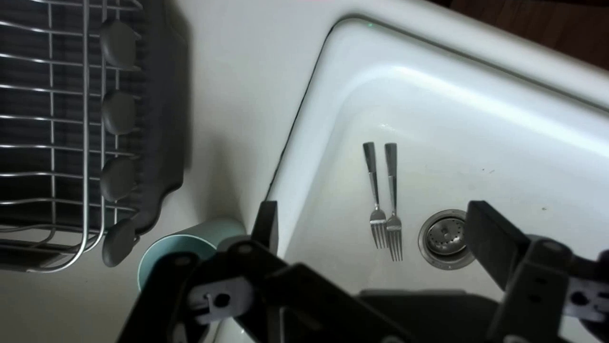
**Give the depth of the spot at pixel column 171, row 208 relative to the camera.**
440 mm from the camera.

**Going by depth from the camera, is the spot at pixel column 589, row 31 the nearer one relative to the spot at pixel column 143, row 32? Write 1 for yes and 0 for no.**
0

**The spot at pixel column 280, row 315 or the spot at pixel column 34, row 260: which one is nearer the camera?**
The spot at pixel column 280, row 315, I think.

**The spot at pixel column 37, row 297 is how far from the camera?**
Looks like 465 mm.

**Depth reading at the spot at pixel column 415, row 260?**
637 mm, roughly.

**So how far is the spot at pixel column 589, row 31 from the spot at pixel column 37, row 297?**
roughly 1752 mm

